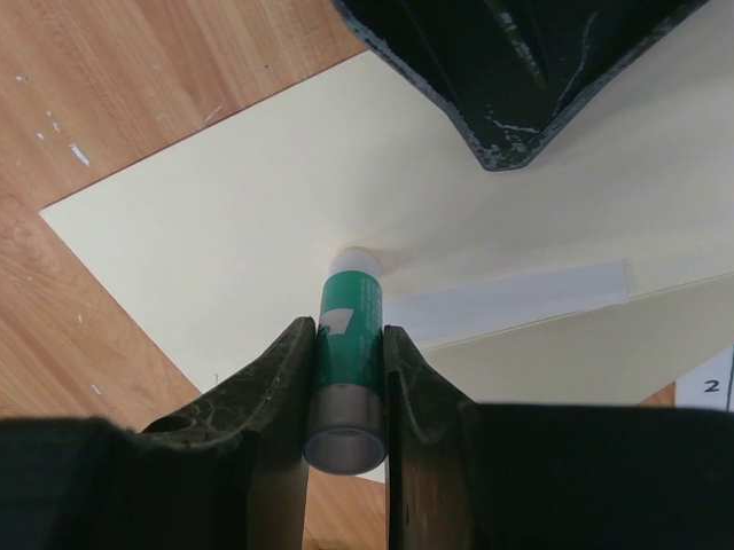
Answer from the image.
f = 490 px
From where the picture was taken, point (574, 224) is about 0.16 m away.
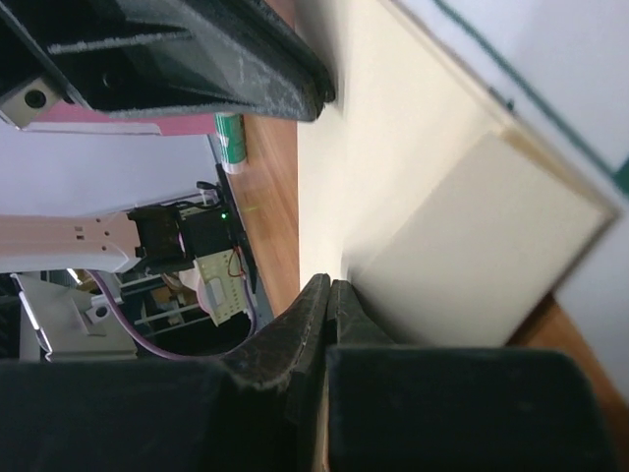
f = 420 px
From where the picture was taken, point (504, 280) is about 0.06 m away.
